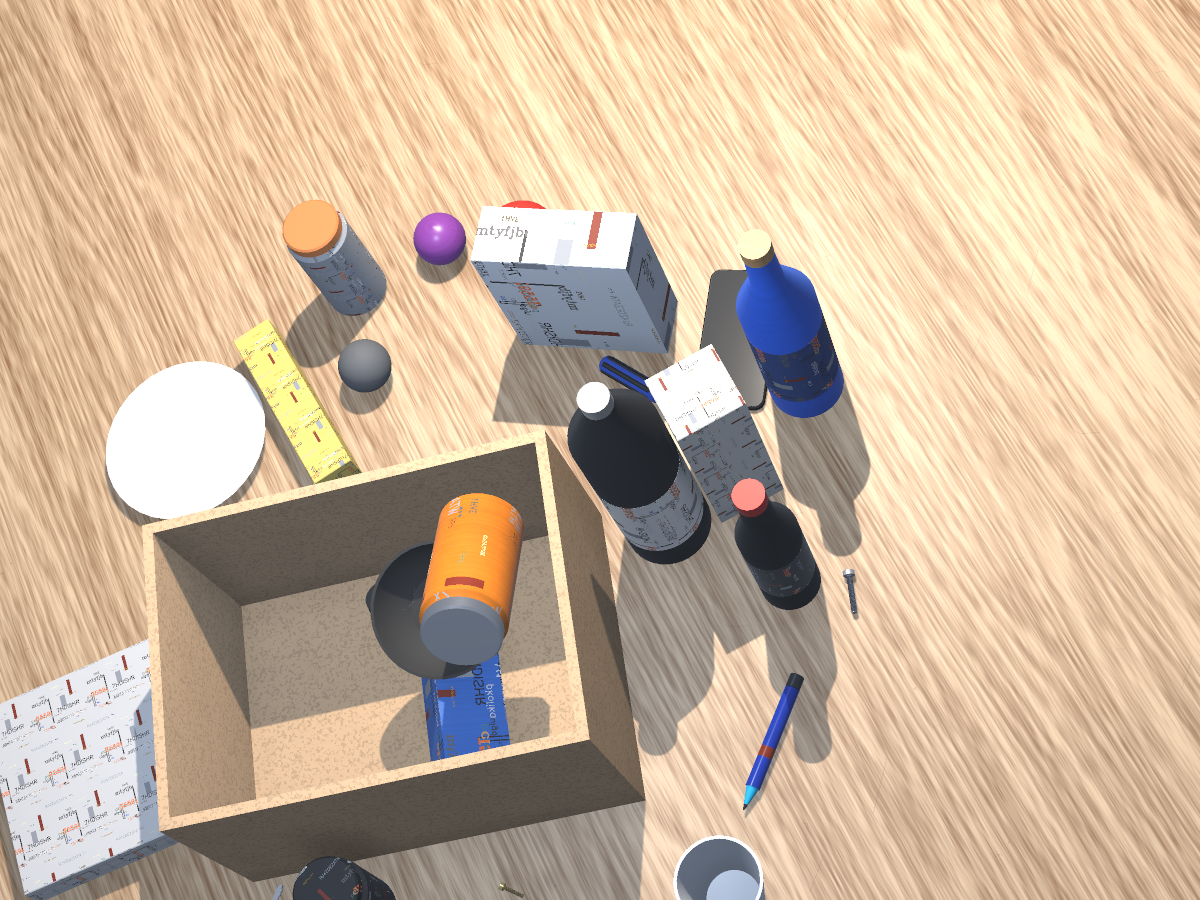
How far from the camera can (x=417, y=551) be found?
2054 mm

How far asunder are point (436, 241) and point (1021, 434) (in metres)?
0.649

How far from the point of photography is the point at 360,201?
94.79 inches

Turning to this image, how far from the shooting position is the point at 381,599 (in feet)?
6.763

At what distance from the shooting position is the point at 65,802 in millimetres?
2169

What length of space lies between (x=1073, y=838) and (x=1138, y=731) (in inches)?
4.56

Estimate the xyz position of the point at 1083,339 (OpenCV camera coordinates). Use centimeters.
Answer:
(47.7, -10.9, 213.6)

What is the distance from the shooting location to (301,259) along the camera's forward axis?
223.6cm

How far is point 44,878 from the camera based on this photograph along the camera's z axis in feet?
7.028

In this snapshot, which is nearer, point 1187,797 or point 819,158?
point 1187,797

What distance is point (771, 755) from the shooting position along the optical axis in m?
2.038

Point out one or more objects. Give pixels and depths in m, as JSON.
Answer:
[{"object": "ball", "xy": [364, 365], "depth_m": 2.262}]

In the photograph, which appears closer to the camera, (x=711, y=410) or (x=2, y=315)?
(x=711, y=410)

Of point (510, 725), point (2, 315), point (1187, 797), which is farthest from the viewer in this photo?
point (2, 315)

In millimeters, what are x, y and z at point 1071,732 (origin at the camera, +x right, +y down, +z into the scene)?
(434, 260, 1989)

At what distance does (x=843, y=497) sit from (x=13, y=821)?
0.893 meters

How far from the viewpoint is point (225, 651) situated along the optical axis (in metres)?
2.168

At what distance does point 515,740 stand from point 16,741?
522 mm
